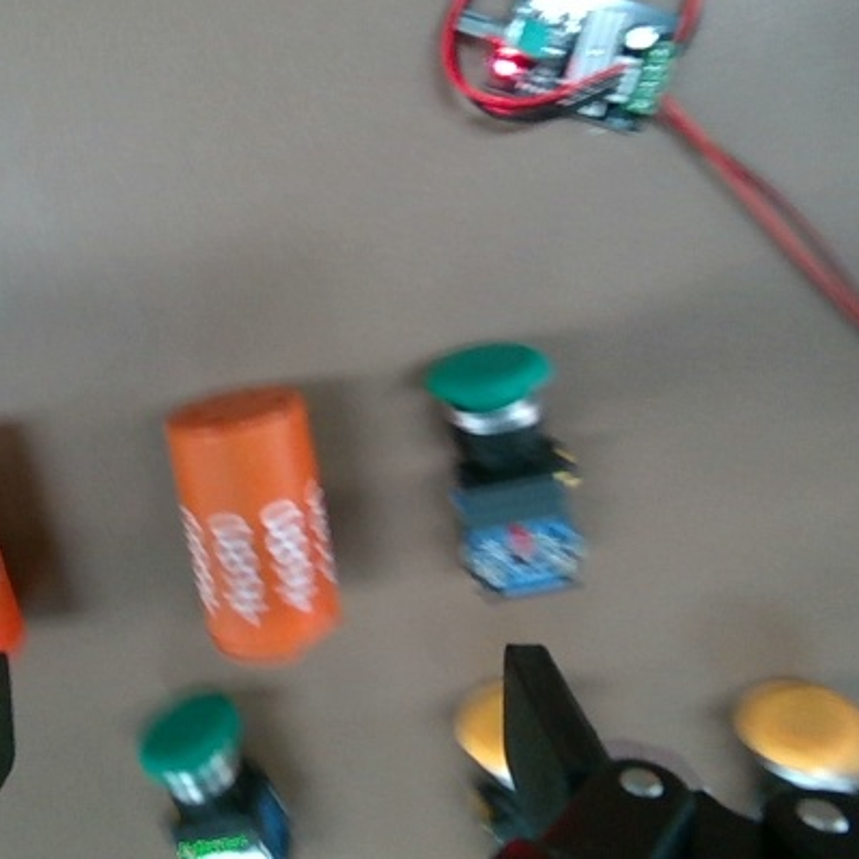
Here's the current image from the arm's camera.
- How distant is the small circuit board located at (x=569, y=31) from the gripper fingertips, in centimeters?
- 19.7 centimeters
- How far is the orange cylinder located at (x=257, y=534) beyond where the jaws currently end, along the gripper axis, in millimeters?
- 94 millimeters
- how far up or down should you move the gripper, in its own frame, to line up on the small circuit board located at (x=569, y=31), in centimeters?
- 14.9 centimeters up
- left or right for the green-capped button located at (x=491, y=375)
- right
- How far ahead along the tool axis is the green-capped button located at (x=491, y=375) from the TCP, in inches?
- 3.9 inches
